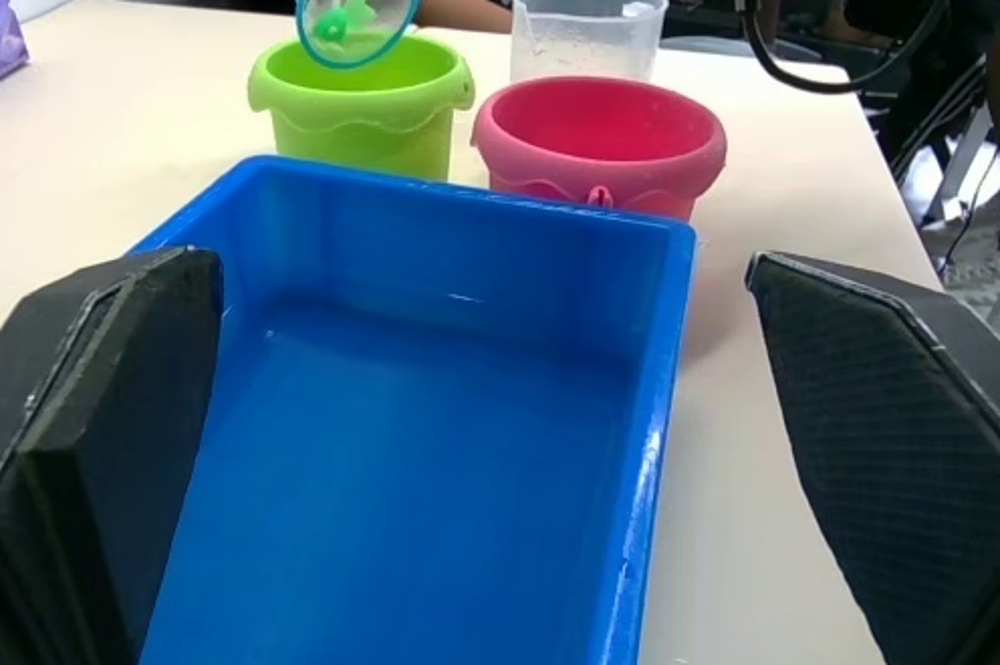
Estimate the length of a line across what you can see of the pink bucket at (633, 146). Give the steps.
Physical size: about 10.5 cm
Edge pixels: (477, 122), (722, 161)
Apparent size = sqrt((722 - 477)^2 + (161 - 122)^2) = 248 px
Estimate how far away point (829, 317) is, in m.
0.081
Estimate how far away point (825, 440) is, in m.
0.082
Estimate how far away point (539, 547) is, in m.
0.254
